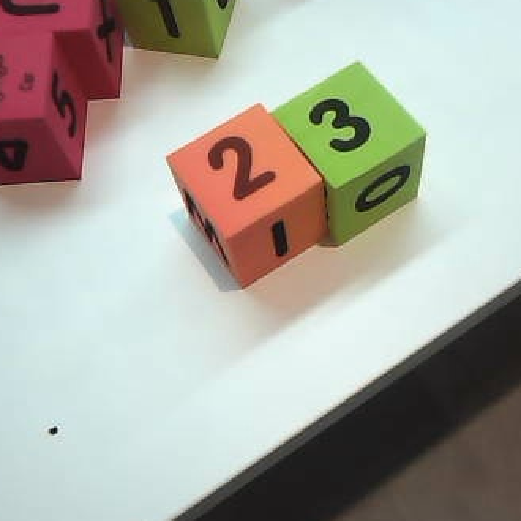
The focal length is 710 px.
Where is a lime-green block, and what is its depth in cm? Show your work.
Location: (348, 123)
Opposite edges: (318, 85), (393, 210)
Span in pixels = sqrt((393 - 318)**2 + (210 - 85)**2) = 146 px
Real span ~ 6.8 cm
Depth = focal length * real span / span in pixels = 710 * 6.8 / 146 = 33.1 cm
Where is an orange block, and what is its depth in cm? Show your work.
Location: (250, 187)
Opposite edges: (214, 129), (292, 257)
Span in pixels = sqrt((292 - 214)**2 + (257 - 129)**2) = 150 px
Real span ~ 6.8 cm
Depth = focal length * real span / span in pixels = 710 * 6.8 / 150 = 32.2 cm
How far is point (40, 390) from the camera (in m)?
0.324
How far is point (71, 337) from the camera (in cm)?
33.4
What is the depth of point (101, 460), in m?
0.310
